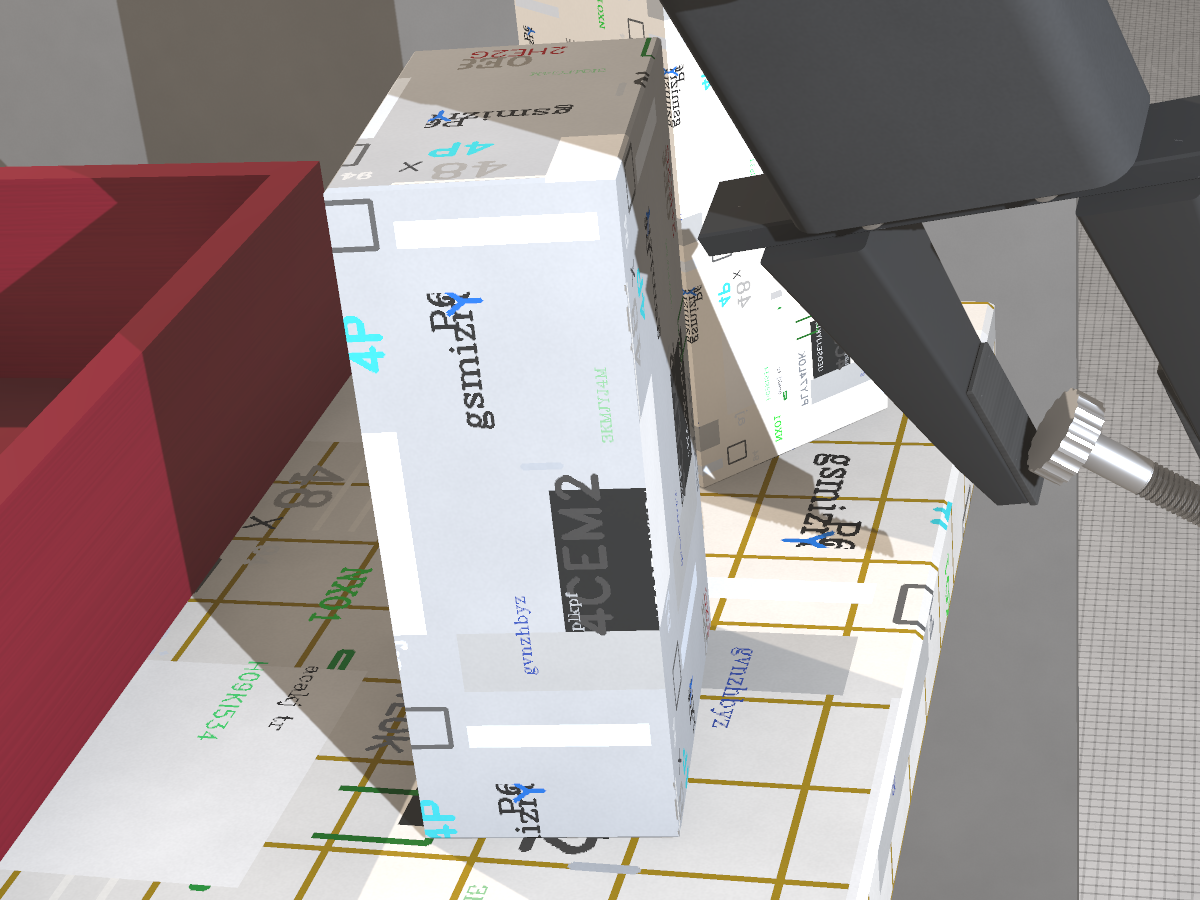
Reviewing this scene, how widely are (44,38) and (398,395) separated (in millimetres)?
760

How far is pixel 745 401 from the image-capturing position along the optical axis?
658mm

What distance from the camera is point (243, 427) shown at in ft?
2.19

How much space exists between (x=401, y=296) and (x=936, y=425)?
11.2 cm

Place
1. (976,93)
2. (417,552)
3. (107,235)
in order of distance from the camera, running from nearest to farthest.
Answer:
(976,93) < (417,552) < (107,235)

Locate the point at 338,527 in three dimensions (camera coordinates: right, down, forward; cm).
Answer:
(-7.6, 2.3, 66.0)

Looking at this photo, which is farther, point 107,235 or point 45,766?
point 107,235

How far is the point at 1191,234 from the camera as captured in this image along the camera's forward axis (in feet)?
1.28

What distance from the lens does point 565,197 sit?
0.44 meters

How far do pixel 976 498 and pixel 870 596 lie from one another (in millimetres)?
569

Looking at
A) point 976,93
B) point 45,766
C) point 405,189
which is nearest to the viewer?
point 976,93

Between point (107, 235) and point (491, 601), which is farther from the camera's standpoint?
point (107, 235)

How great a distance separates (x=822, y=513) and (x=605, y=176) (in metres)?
0.22

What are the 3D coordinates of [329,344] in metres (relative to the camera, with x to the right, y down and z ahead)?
(-0.088, -0.034, 0.737)

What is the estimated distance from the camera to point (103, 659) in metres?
0.58

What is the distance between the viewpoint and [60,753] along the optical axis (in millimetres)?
556

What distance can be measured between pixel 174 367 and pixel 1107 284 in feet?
7.26

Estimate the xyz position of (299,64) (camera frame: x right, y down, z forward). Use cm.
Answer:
(-15.1, -19.3, 113.1)

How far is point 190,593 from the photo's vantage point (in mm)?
631

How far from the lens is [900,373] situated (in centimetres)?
44.8

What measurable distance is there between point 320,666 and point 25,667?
83 mm

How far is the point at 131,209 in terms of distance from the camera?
73.5cm
